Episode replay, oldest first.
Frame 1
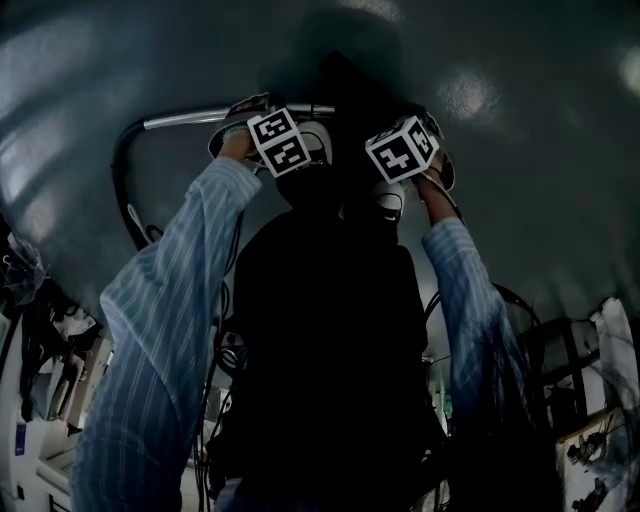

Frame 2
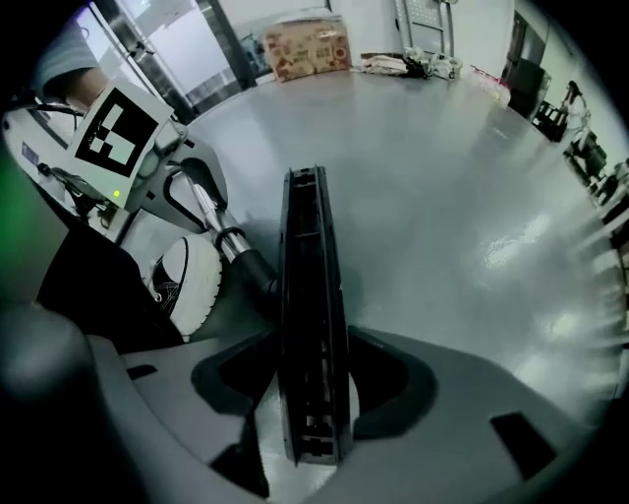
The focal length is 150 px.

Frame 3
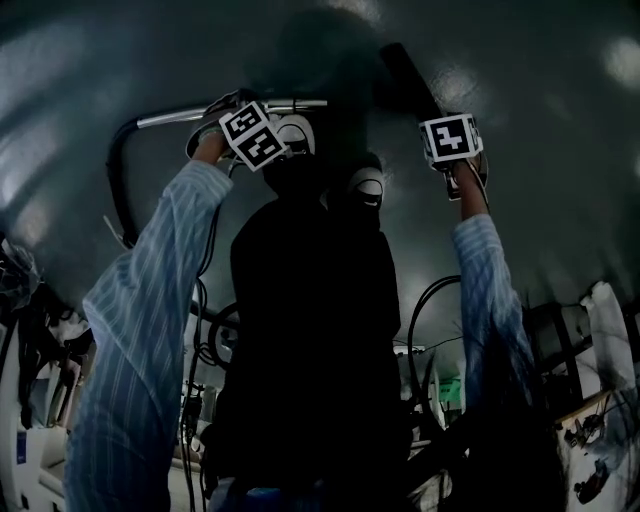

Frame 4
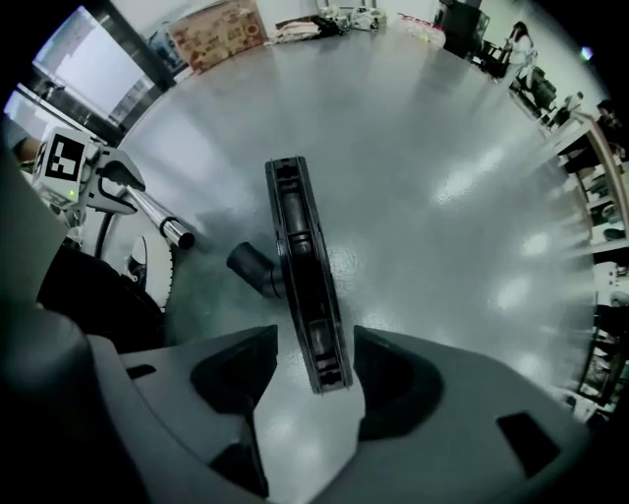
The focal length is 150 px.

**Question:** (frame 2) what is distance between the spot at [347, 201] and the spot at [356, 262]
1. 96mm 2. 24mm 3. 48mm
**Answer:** 1

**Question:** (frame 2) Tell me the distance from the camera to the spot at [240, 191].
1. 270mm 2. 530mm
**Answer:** 1

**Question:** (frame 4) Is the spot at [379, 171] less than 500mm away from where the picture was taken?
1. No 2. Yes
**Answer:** 2

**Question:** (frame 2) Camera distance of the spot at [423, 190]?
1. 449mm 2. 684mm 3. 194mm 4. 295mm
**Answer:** 3

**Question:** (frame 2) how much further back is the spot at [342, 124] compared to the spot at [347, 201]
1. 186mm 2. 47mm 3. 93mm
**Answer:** 3

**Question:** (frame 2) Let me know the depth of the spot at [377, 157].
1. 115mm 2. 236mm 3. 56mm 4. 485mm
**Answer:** 2

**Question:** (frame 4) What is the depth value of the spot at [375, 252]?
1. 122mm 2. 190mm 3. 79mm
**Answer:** 2

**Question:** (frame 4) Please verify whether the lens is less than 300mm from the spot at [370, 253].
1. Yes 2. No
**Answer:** 1

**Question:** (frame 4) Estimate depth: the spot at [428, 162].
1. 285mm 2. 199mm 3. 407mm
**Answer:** 2

